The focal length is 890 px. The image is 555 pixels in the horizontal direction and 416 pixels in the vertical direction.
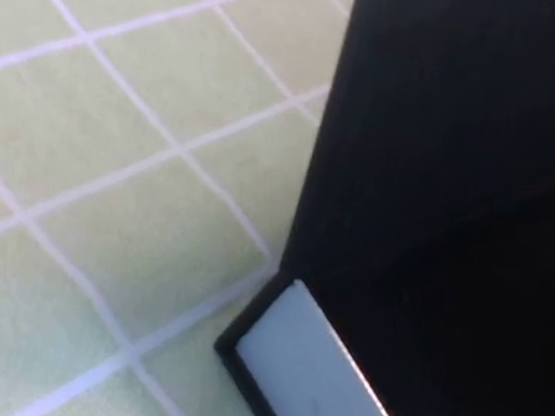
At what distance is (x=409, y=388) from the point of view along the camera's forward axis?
187 millimetres

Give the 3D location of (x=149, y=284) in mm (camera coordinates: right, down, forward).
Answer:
(-30, 18, 209)

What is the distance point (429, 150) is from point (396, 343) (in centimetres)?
4.3

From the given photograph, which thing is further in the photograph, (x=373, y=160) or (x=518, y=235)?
(x=518, y=235)

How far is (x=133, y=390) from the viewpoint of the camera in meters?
0.193

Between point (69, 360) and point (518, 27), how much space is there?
0.116 meters

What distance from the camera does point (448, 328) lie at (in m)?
0.203

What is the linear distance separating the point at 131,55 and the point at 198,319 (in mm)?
82

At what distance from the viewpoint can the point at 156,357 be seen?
20.0 centimetres

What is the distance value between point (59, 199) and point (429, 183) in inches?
3.38

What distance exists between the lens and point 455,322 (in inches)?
8.08

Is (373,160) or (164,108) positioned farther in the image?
(164,108)

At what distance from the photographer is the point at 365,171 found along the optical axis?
0.177 metres

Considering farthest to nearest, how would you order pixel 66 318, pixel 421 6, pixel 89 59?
pixel 89 59, pixel 66 318, pixel 421 6

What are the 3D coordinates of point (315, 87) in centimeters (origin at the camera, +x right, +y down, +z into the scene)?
(1.2, -3.7, 27.8)

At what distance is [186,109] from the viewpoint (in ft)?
0.812

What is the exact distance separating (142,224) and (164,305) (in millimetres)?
22

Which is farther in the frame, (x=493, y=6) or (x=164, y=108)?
(x=164, y=108)

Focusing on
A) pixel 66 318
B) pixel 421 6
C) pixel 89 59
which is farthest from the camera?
pixel 89 59

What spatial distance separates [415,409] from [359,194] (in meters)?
0.047

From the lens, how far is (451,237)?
8.70 inches

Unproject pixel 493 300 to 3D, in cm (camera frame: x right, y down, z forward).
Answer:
(5.3, 2.3, 21.6)

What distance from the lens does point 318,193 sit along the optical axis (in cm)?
17.2
